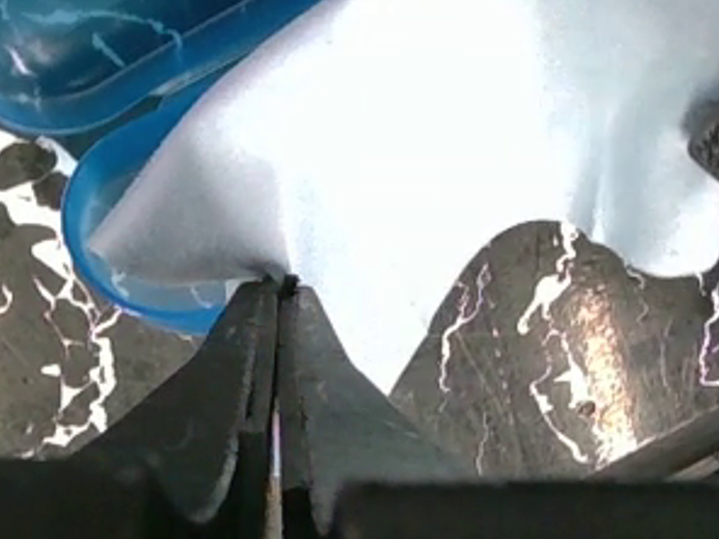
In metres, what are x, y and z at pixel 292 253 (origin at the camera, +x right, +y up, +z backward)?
(-0.010, 0.003, -0.147)

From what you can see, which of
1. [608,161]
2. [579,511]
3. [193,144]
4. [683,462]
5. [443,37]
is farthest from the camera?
[683,462]

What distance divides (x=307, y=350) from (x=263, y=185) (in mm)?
38

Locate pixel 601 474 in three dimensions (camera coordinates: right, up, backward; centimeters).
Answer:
(8.3, -7.0, -34.3)

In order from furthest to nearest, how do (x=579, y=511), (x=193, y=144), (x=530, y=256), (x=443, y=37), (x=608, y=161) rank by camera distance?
(x=530, y=256), (x=608, y=161), (x=443, y=37), (x=193, y=144), (x=579, y=511)

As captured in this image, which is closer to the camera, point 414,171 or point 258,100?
point 258,100

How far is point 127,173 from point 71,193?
0.54 inches

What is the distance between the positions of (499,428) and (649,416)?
60 mm

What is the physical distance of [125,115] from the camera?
8.88 inches

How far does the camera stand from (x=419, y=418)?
0.303 meters

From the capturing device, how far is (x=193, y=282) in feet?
0.460

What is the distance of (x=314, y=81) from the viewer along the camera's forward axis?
5.71 inches

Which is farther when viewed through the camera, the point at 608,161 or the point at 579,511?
the point at 608,161

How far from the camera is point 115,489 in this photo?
0.034m

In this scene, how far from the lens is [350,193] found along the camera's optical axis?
15.7 cm

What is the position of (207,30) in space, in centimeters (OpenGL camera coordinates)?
(-3.7, 5.8, -22.5)

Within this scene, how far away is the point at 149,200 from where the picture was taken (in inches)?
5.25

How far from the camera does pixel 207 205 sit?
0.137m

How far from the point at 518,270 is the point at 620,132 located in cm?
12.3

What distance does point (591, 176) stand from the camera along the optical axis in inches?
7.08

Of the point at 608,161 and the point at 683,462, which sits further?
the point at 683,462

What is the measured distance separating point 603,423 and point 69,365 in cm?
18.2

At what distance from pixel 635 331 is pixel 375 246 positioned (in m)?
0.181
